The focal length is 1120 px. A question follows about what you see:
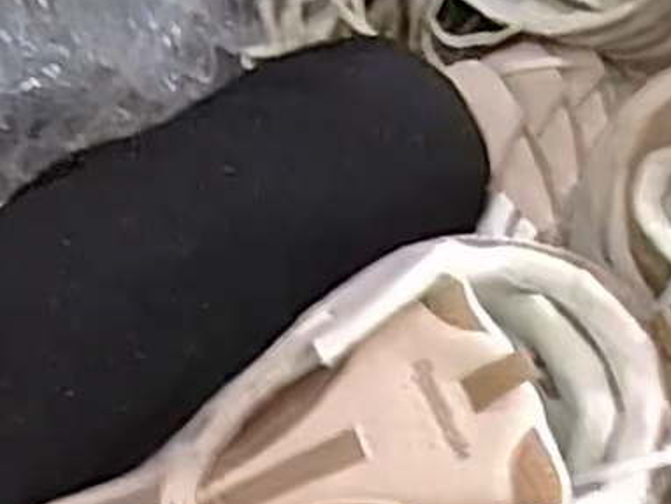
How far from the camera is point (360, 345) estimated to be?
1.202 feet

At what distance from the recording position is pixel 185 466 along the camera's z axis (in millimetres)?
391

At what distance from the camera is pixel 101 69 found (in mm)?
728

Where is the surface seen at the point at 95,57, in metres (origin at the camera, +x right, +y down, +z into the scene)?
(-0.158, -0.128, 0.726)

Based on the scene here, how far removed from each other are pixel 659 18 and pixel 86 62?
382mm

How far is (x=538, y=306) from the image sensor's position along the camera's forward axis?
1.334 ft

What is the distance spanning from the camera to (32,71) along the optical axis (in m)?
0.72

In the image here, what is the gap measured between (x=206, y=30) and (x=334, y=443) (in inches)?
19.34

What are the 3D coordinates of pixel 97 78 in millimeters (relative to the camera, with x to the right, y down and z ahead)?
(-157, -115, 729)

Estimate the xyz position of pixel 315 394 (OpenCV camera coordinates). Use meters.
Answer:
(-0.007, 0.047, 0.369)

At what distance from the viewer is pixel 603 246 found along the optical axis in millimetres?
450

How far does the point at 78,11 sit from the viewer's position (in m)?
0.72

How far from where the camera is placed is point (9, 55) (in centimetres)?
71.3

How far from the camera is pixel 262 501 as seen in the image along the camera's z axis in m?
0.36
